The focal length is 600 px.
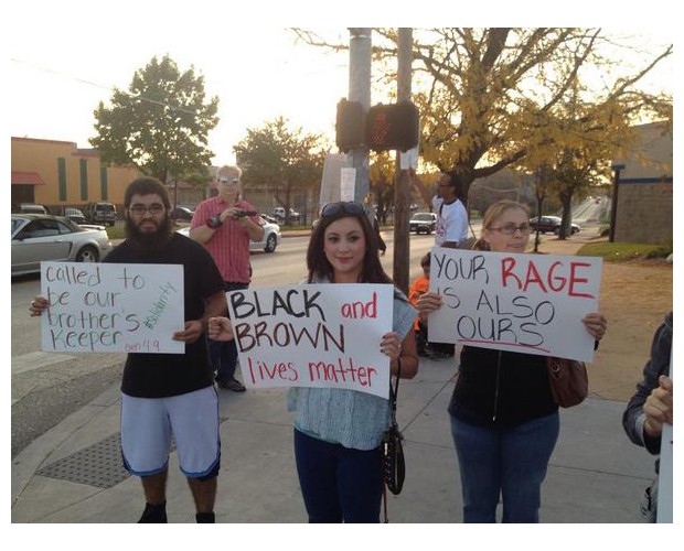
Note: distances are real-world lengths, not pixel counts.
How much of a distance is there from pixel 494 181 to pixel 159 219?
7519cm

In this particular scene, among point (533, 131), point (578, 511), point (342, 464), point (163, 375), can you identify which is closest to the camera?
point (342, 464)

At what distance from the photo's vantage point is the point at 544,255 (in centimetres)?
251

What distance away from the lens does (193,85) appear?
39062mm

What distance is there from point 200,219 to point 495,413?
3467 millimetres

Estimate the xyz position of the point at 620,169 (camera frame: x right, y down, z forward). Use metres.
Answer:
(12.23, -4.67, 26.31)

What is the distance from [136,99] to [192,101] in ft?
12.3

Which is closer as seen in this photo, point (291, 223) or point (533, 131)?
point (533, 131)

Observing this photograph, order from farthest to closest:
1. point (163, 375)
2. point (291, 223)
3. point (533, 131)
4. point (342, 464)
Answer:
point (291, 223) → point (533, 131) → point (163, 375) → point (342, 464)

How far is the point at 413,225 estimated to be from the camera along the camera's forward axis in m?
41.9

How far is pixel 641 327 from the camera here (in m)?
8.79

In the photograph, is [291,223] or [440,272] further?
[291,223]

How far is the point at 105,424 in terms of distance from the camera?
4965 millimetres

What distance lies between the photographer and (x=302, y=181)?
4453 cm

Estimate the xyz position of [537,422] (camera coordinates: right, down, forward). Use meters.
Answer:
(0.79, 0.60, 2.43)

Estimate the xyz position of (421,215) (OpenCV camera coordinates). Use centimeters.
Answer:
(584, -439, 4375)

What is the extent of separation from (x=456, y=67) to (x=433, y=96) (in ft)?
1.87

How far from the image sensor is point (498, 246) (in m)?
2.62

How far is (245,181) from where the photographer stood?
1816 inches

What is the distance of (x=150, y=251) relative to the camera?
9.72 feet

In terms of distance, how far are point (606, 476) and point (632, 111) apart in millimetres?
7729

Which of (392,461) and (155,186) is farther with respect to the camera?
(155,186)

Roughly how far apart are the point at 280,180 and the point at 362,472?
143 ft
